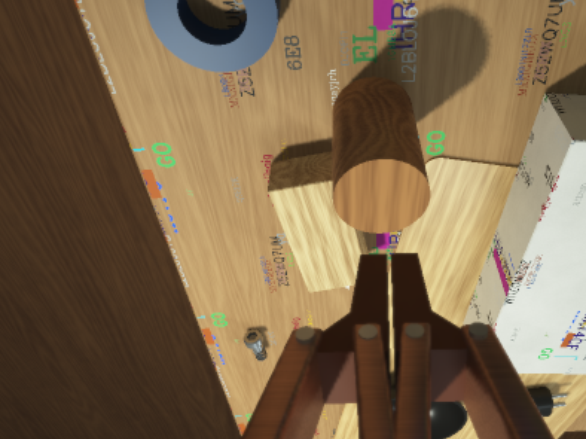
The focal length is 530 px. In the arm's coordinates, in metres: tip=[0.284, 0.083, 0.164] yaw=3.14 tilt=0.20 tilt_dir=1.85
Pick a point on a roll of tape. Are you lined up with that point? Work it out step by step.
Roll of tape: pixel (194, 31)
Going straight down, the gripper lands at: (364, 41)
Offset right in the picture ≈ -0.084 m
Offset up in the picture ≈ 0.018 m
Picture right, in the arm's axes = (cos(yaw), sin(yaw)) = (cos(3.14), sin(3.14)) = (-1.000, 0.002)
Picture up, in the arm's axes = (-sin(yaw), cos(yaw)) = (-0.002, -1.000)
Move = offset right × picture right + offset up × picture up = -0.084 × (-1.000, 0.002) + 0.018 × (-0.002, -1.000) = (0.084, -0.018) m
Target = tip + move = (0.284, 0.083) + (0.084, -0.018) = (0.368, 0.065) m
Distance to move = √(0.084² + (-0.018)²) = 0.086 m
Lined up (within 0.02 m)? 0.086 ≥ 0.02, so no
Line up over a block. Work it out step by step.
Block: pixel (316, 222)
Going straight down, the gripper lands at: (364, 41)
Offset right in the picture ≈ -0.038 m
Offset up in the picture ≈ -0.103 m
Picture right, in the arm's axes = (cos(yaw), sin(yaw)) = (cos(3.14), sin(3.14)) = (-1.000, 0.002)
Picture up, in the arm's axes = (-sin(yaw), cos(yaw)) = (-0.002, -1.000)
Move = offset right × picture right + offset up × picture up = -0.038 × (-1.000, 0.002) + (-0.103) × (-0.002, -1.000) = (0.038, 0.103) m
Target = tip + move = (0.284, 0.083) + (0.038, 0.103) = (0.322, 0.186) m
Distance to move = √(0.038² + 0.103²) = 0.110 m
Lined up before moving (within 0.02 m)? 0.110 ≥ 0.02, so no
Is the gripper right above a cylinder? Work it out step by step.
Cylinder: pixel (377, 158)
Going straight down, the gripper lands at: (364, 41)
Offset right in the picture ≈ 0.001 m
Offset up in the picture ≈ -0.021 m
Picture right, in the arm's axes = (cos(yaw), sin(yaw)) = (cos(3.14), sin(3.14)) = (-1.000, 0.002)
Picture up, in the arm's axes = (-sin(yaw), cos(yaw)) = (-0.002, -1.000)
Move = offset right × picture right + offset up × picture up = 0.001 × (-1.000, 0.002) + (-0.021) × (-0.002, -1.000) = (-0.001, 0.021) m
Target = tip + move = (0.284, 0.083) + (-0.001, 0.021) = (0.283, 0.104) m
Distance to move = √((-0.001)² + 0.021²) = 0.021 m
Lined up (within 0.02 m)? 0.021 ≥ 0.02, so no
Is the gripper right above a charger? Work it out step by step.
Charger: pixel (546, 399)
Going straight down, the gripper lands at: (364, 41)
Offset right in the picture ≈ 0.157 m
Offset up in the picture ≈ -0.372 m
Picture right, in the arm's axes = (cos(yaw), sin(yaw)) = (cos(3.14), sin(3.14)) = (-1.000, 0.002)
Picture up, in the arm's axes = (-sin(yaw), cos(yaw)) = (-0.002, -1.000)
Move = offset right × picture right + offset up × picture up = 0.157 × (-1.000, 0.002) + (-0.372) × (-0.002, -1.000) = (-0.156, 0.372) m
Target = tip + move = (0.284, 0.083) + (-0.156, 0.372) = (0.128, 0.455) m
Distance to move = √((-0.156)² + 0.372²) = 0.403 m
Lined up (within 0.02 m)? 0.403 ≥ 0.02, so no
